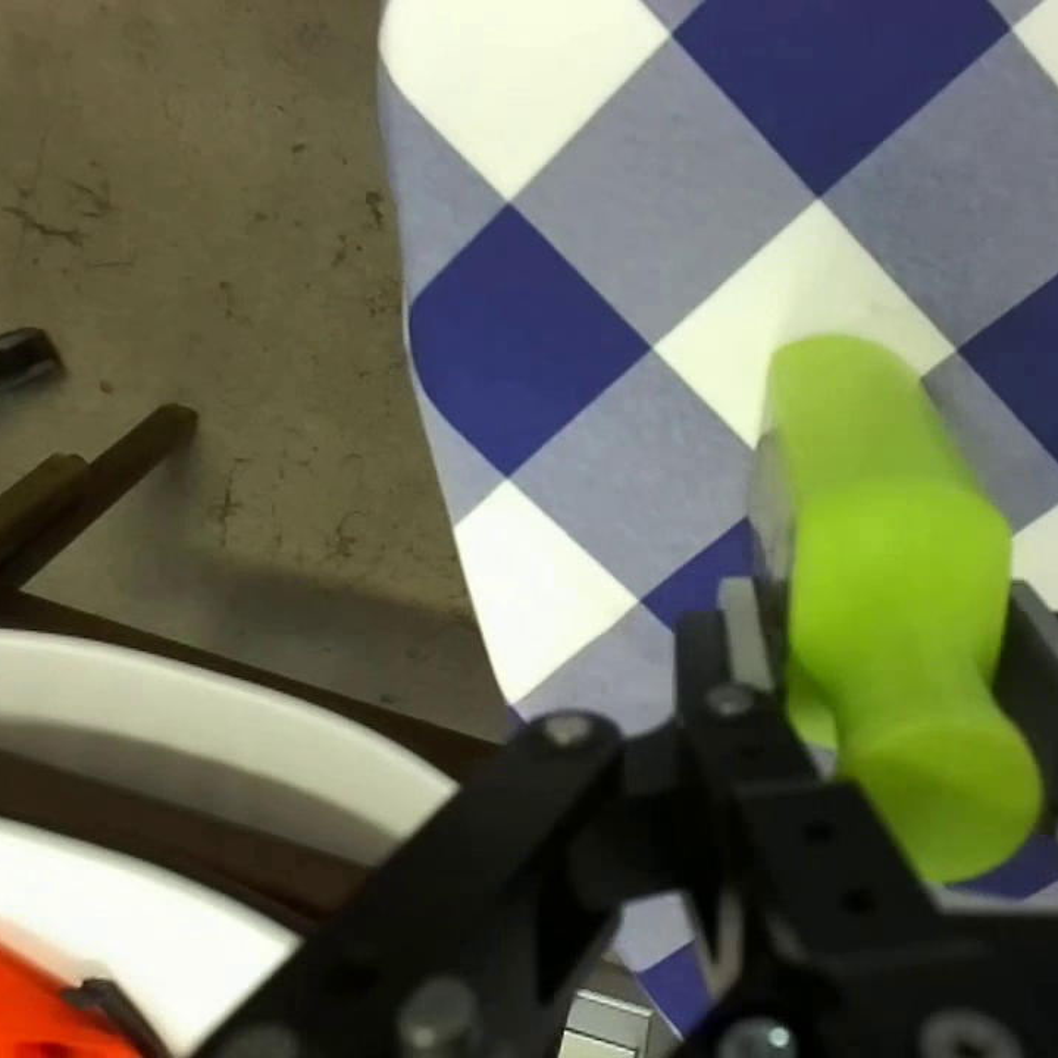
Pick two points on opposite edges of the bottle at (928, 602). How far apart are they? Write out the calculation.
True span ≈ 3.1 cm
Opposite edges: (783, 626), (1010, 589)
Span in the image = √((1010 - 783)² + (626 - 589)²) = 230 px
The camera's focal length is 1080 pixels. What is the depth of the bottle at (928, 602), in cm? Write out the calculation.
Distance from the camera = focal length · true span / span in the image = 1080 · 3.1 / 230 = 14.6 cm
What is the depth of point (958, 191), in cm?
20.1
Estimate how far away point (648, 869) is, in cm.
11.9
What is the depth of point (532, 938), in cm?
10.3
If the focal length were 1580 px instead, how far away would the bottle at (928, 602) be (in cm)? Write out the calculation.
Distance from the camera = focal length · true span / span in the image = 1580 · 3.1 / 230 = 21.3 cm
